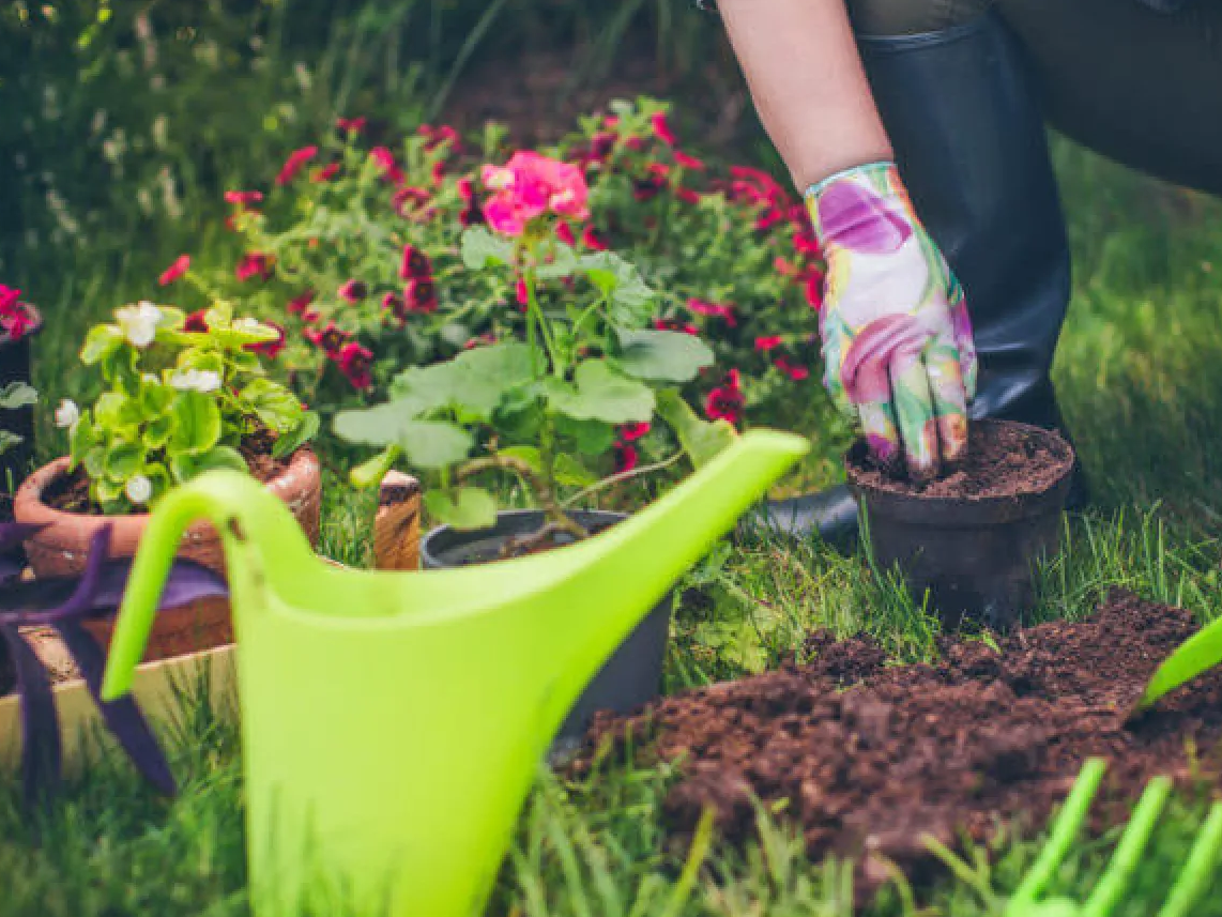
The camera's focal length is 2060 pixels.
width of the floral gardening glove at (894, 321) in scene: 8 cm.
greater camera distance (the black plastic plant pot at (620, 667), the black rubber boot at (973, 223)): The black rubber boot.
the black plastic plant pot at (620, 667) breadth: 14 cm.
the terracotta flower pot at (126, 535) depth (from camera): 105 cm.
